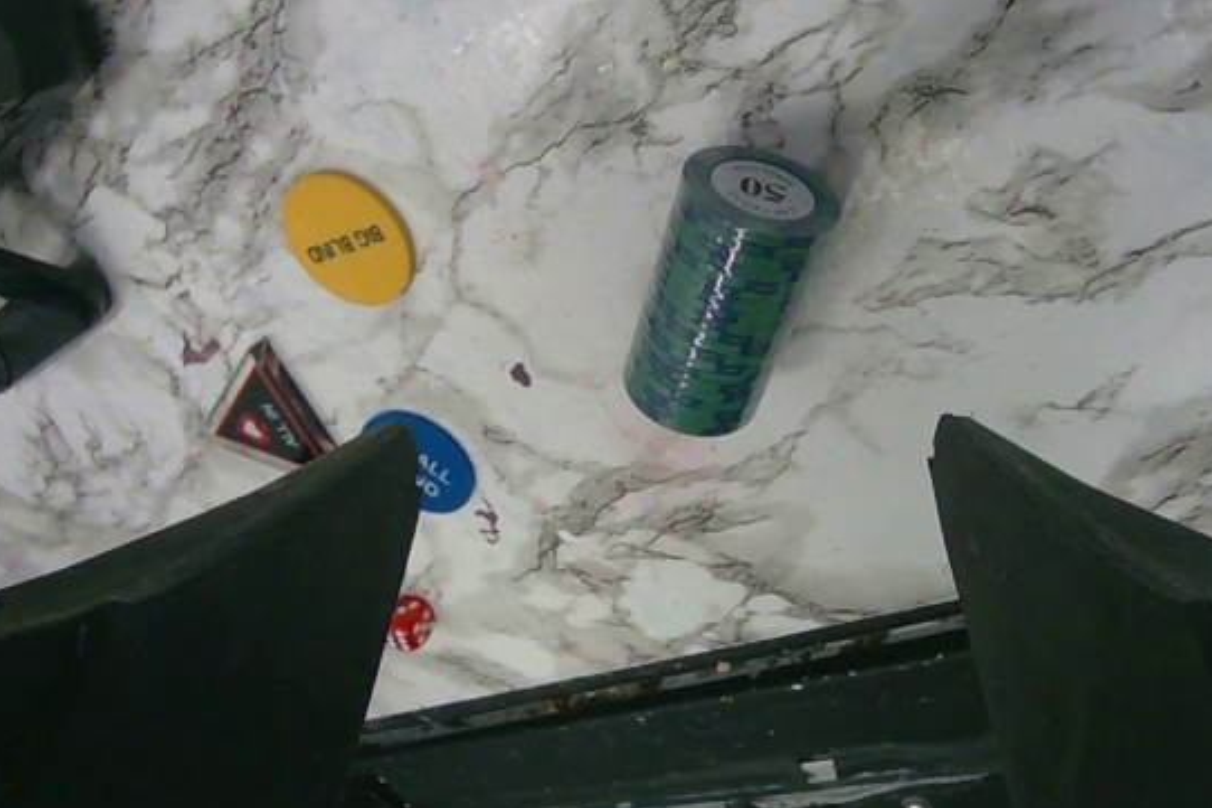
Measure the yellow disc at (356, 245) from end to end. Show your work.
Actual span ≈ 4.8 cm
Edge pixels: (294, 184), (402, 291)
Span in pixels = √((402 − 294)² + (291 − 184)²) = 152 px
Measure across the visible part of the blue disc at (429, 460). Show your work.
Actual span ≈ 4.6 cm
Edge pixels: (393, 410), (462, 504)
Span in pixels = √((462 − 393)² + (504 − 410)²) = 117 px
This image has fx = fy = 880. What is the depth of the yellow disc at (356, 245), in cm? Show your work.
Distance from the camera = focal length × actual span / span in pixels = 880 × 4.8 / 152 = 27.8 cm
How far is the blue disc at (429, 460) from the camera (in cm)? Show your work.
Distance from the camera = focal length × actual span / span in pixels = 880 × 4.6 / 117 = 34.6 cm
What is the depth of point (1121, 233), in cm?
21.3
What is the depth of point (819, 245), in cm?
20.7
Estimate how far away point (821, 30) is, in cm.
20.8
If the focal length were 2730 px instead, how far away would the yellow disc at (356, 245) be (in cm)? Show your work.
Distance from the camera = focal length × actual span / span in pixels = 2730 × 4.8 / 152 = 86.2 cm
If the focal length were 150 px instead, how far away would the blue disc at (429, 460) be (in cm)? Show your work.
Distance from the camera = focal length × actual span / span in pixels = 150 × 4.6 / 117 = 5.9 cm
